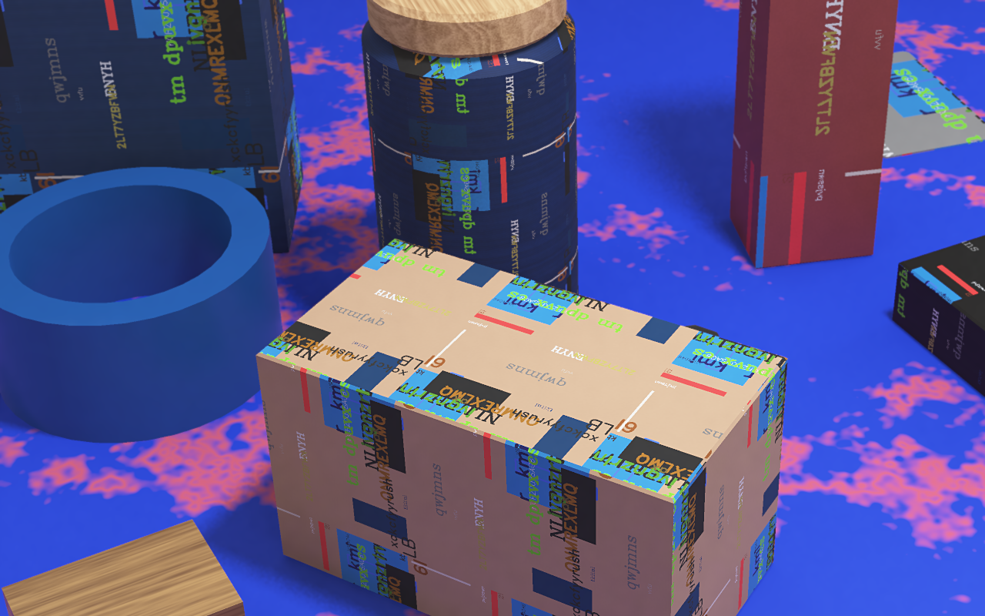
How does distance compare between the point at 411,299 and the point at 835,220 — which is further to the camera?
the point at 835,220

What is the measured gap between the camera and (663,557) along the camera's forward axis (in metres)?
0.46

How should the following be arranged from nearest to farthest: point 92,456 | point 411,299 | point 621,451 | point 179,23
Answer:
point 621,451, point 411,299, point 92,456, point 179,23

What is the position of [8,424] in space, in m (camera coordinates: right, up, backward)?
(-0.165, -0.040, -0.606)

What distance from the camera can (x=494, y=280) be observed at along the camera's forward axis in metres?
0.53

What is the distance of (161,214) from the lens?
0.65 meters

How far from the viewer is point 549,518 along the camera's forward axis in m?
0.47

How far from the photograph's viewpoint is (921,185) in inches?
28.11

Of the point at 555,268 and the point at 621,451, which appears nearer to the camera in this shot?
the point at 621,451

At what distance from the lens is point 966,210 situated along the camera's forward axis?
69.7 centimetres

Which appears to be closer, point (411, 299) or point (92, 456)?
point (411, 299)

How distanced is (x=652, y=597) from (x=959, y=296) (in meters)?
0.20

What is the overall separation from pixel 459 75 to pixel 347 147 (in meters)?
0.21

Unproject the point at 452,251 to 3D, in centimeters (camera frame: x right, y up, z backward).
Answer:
(-1.3, 1.9, -59.2)

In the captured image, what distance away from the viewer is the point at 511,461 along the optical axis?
1.536 feet

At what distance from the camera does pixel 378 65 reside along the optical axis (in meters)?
0.57

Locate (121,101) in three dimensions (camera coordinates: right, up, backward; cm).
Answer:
(-13.6, 7.6, -65.2)

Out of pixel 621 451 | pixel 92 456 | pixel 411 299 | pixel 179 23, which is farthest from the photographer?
pixel 179 23

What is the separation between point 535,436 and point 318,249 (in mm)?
245

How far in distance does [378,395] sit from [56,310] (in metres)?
0.15

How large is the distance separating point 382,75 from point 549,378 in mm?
134

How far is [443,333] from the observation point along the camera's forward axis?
1.663 ft

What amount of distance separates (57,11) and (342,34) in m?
0.23
